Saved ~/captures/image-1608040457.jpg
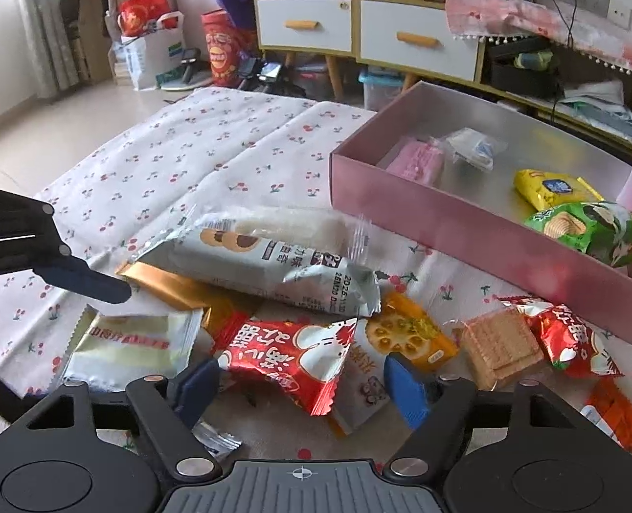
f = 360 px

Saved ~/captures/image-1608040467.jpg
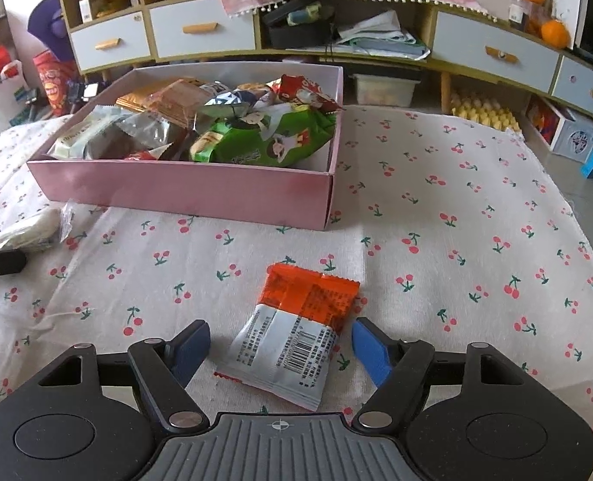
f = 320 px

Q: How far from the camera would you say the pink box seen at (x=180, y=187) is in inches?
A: 7.8in.
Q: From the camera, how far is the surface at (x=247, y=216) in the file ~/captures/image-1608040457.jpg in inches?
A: 9.2in.
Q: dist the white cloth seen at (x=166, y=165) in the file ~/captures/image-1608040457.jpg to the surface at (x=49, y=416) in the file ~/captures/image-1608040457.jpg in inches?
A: 12.3in.
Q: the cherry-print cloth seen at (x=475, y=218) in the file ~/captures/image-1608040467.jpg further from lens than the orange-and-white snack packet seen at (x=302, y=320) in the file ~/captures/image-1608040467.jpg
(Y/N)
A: Y.
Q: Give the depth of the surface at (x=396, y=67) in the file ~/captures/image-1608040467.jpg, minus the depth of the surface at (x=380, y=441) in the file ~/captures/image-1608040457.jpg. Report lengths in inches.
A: 29.3in.
